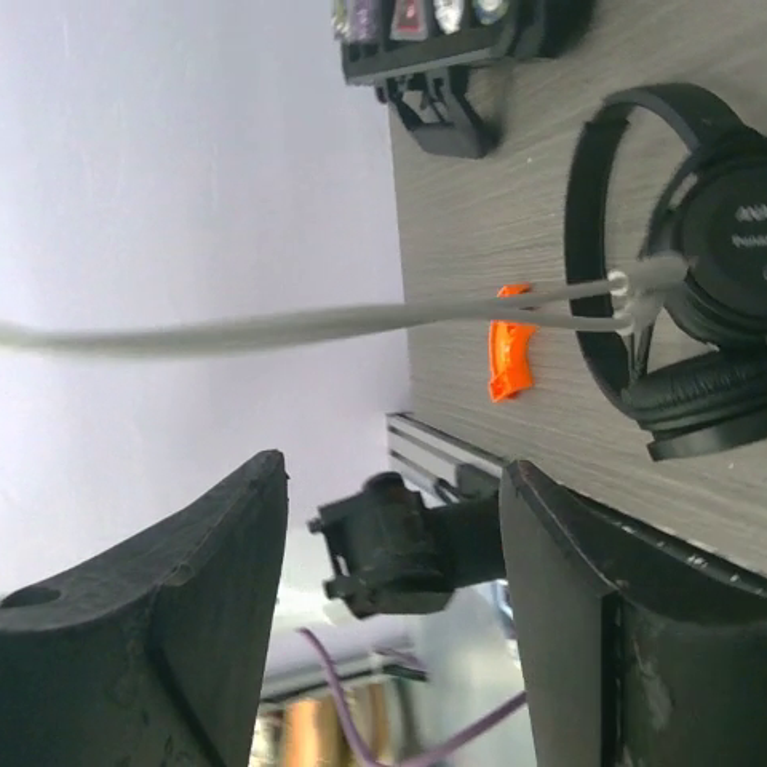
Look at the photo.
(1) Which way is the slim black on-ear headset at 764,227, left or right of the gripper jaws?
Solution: right
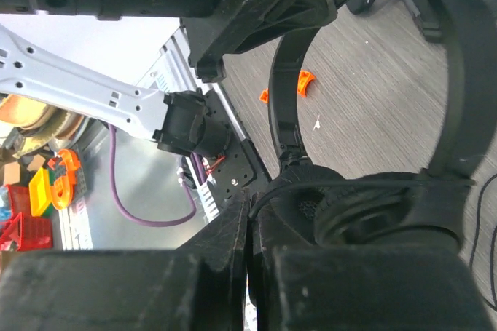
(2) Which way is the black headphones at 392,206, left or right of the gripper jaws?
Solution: right
